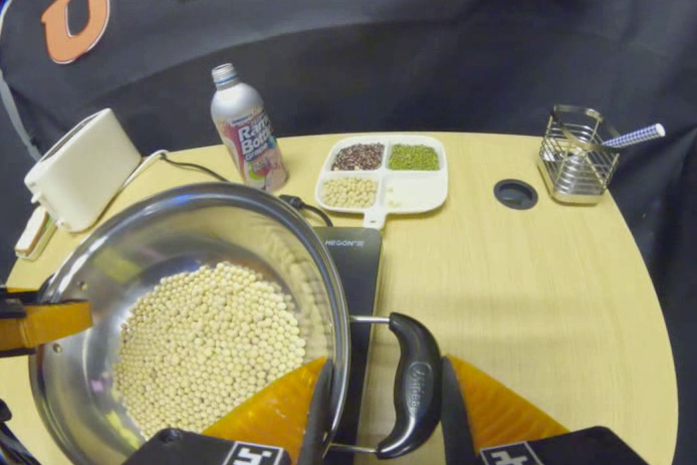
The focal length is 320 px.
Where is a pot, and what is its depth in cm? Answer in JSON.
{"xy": [205, 223], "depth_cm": 22.0}
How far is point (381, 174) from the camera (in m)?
0.38
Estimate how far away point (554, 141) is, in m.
0.32
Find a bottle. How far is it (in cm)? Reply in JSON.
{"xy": [241, 118], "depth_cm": 31.2}
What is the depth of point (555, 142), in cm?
31.6
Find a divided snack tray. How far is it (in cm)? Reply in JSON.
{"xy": [411, 188], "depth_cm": 35.9}
